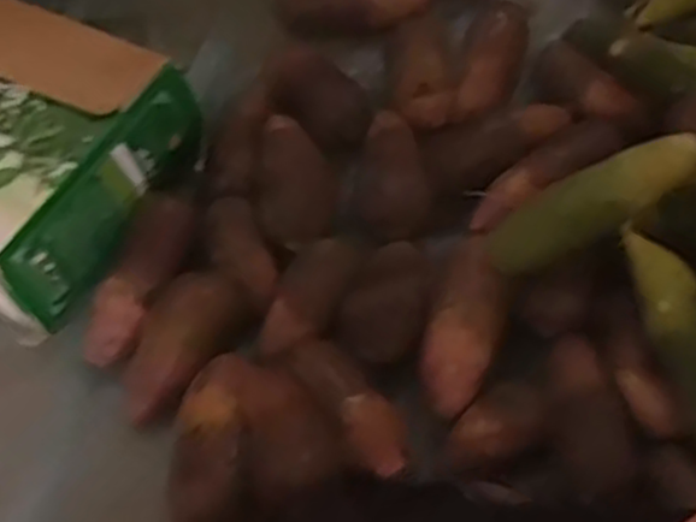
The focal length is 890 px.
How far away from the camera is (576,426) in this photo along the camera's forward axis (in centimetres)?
74.8

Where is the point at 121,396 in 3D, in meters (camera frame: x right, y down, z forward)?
(-0.207, 0.124, 0.847)

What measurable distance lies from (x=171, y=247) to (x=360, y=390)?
0.27 m

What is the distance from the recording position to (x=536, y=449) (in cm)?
74.8

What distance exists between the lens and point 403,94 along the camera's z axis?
0.96 meters

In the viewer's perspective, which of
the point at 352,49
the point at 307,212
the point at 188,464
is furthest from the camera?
the point at 352,49

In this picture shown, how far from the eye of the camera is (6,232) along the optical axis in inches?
30.79

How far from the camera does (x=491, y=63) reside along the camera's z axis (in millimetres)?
968

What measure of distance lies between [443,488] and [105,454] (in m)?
0.30

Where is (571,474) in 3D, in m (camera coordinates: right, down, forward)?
(0.186, 0.178, 0.738)

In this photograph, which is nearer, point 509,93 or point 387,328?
point 387,328

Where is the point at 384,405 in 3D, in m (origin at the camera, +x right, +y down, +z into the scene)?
(0.031, 0.121, 0.751)

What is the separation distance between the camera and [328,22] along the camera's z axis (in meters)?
1.08

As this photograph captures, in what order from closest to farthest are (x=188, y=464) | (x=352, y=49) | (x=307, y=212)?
1. (x=188, y=464)
2. (x=307, y=212)
3. (x=352, y=49)

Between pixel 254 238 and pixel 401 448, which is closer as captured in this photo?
pixel 401 448

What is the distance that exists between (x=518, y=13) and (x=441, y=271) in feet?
1.15

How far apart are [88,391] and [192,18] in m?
0.52

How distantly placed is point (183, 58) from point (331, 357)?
0.52 m

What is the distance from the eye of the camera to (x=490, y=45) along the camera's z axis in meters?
0.97

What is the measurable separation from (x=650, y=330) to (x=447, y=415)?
187 millimetres

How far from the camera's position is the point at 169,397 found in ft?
2.69

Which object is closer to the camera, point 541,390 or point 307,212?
point 541,390

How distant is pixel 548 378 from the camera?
0.77m
